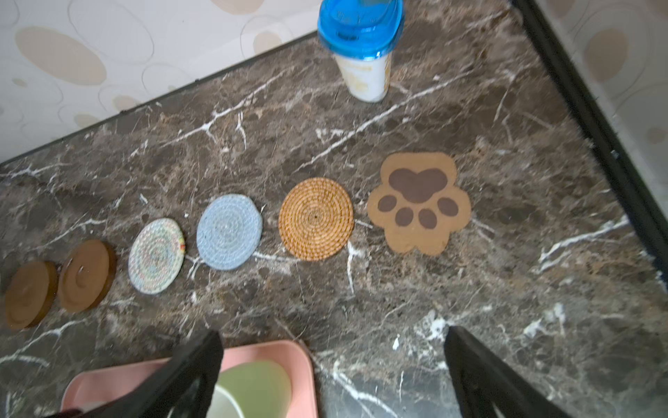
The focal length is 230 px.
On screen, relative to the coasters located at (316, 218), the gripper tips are lower.
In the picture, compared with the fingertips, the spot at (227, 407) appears lower.
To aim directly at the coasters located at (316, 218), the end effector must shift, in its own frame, down.
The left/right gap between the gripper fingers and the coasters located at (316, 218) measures 0.8 inches to the left.
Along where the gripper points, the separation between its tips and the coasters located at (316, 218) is 8.4 inches.
